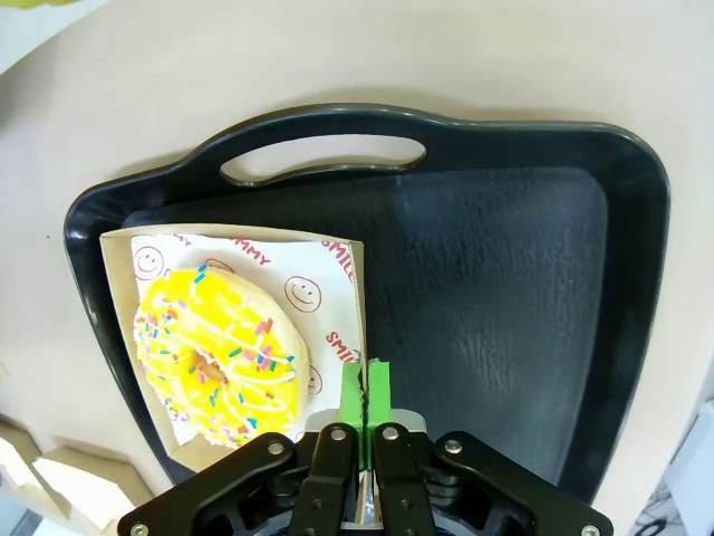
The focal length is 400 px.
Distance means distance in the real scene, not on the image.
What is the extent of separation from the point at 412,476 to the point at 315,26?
0.17 meters

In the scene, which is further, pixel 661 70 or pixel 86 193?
pixel 86 193

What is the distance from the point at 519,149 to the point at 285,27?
111mm

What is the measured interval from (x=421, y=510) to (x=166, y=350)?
0.14 m

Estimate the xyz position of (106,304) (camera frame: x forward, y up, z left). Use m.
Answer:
(0.197, -0.014, 0.142)

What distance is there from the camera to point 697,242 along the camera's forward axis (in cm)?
15.8

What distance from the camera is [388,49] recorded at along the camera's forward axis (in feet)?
0.49

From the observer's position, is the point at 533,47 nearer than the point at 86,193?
Yes

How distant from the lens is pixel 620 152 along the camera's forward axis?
0.428ft

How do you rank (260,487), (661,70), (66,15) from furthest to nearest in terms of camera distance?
(66,15), (661,70), (260,487)

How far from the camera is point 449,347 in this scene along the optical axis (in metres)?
0.20

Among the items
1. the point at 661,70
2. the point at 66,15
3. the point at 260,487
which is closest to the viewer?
the point at 260,487

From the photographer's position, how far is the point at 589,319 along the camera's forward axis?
17.9 cm

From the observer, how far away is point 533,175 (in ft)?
0.52

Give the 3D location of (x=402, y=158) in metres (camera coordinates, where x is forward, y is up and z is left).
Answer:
(0.162, 0.050, -0.018)

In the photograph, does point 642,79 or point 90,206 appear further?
point 90,206

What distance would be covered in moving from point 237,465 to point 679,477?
203.0cm

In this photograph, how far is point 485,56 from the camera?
0.14 m

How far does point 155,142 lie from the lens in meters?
0.18

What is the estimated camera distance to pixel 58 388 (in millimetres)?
273

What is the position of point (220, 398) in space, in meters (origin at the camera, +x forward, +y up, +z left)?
(0.171, -0.054, 0.063)

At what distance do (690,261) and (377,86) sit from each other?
0.595 ft

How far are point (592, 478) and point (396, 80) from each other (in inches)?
9.66
